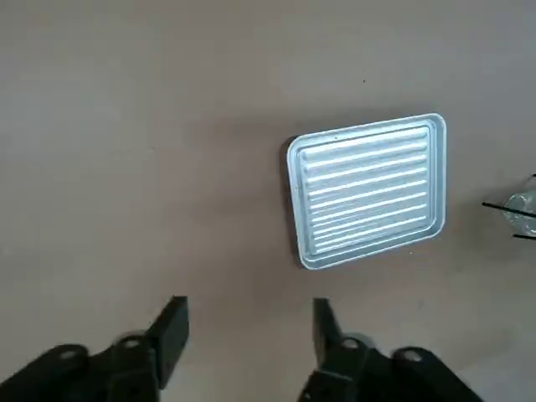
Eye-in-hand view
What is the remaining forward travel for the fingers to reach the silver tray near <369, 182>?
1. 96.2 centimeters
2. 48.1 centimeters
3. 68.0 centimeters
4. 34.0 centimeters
4
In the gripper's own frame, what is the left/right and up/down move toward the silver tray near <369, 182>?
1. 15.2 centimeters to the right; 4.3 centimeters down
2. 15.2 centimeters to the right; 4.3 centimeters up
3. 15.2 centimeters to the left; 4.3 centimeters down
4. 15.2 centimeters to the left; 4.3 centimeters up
2
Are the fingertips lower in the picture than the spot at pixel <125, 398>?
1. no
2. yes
1
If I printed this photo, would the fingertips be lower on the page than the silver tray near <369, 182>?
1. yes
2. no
1
